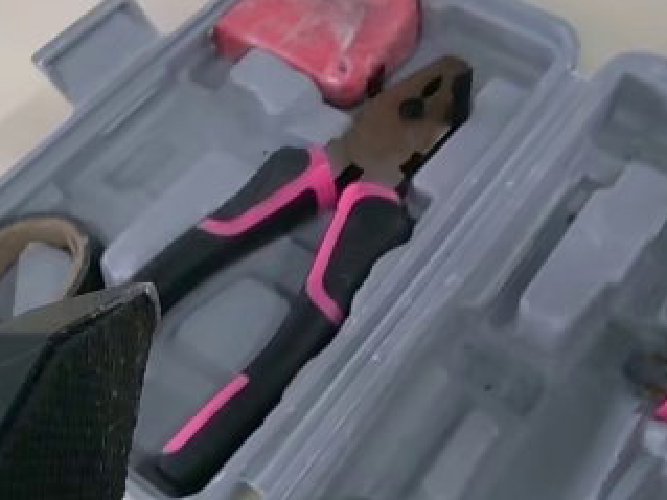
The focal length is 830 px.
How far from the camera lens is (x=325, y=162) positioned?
0.786ft

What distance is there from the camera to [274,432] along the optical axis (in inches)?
7.80

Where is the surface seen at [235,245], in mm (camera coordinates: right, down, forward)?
(-27, -1, 234)

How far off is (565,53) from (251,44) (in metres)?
0.103

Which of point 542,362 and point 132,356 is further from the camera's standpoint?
point 542,362

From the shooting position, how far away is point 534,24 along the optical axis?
270mm

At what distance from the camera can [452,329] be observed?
21.4 cm

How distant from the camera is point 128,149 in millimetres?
270

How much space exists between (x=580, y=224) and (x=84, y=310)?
0.169m

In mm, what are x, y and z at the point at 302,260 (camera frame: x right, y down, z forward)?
(-8, 3, 239)

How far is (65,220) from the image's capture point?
241mm

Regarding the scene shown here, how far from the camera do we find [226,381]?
219 mm

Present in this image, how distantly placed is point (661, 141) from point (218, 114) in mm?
141

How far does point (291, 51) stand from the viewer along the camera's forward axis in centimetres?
27.0

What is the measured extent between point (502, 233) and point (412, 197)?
0.106 ft

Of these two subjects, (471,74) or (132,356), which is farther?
(471,74)

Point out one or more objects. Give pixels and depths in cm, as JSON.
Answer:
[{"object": "pliers", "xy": [369, 237], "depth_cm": 22.7}]
